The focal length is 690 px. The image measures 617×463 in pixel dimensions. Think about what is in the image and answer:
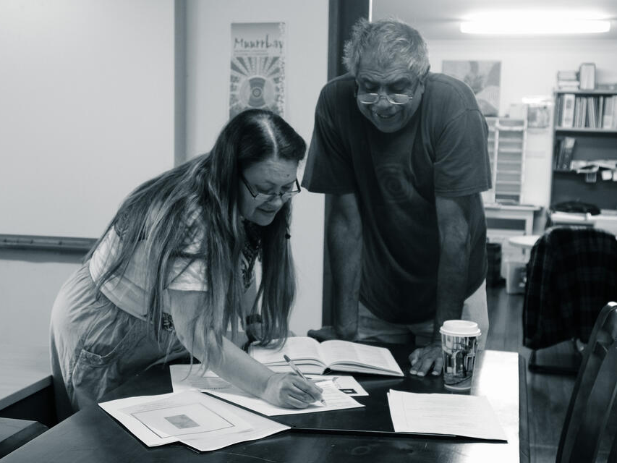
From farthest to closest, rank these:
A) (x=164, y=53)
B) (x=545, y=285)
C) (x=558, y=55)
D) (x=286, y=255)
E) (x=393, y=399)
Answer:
1. (x=558, y=55)
2. (x=545, y=285)
3. (x=164, y=53)
4. (x=286, y=255)
5. (x=393, y=399)

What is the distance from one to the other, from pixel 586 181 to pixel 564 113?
0.74 meters

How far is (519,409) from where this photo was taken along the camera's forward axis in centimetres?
133

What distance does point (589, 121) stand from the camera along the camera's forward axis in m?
6.92

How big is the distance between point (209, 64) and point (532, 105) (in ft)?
17.2

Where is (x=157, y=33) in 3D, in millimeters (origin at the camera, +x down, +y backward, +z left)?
(-830, -2886, 634)

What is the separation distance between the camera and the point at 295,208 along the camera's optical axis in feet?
9.43

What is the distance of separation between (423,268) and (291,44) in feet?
4.17

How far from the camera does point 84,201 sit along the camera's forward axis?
3073 millimetres

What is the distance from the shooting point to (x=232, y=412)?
1258 millimetres

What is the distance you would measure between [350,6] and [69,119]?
1319 mm

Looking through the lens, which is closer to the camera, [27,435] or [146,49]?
[27,435]

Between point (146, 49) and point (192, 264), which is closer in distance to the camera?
point (192, 264)

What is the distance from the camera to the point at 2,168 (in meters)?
3.13

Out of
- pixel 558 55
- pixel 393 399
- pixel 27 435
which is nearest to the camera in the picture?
pixel 27 435

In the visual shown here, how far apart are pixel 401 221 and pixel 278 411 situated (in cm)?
80

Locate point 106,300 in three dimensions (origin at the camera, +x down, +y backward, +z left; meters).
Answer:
(0.16, -1.57, 0.46)

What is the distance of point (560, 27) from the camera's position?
6.56 metres

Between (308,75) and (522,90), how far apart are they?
5185 mm

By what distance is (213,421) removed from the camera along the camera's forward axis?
121 cm

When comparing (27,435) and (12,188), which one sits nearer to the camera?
(27,435)

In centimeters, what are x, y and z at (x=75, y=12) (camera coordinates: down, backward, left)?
(-94, -297, 100)

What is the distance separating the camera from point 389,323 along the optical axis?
2.06 meters
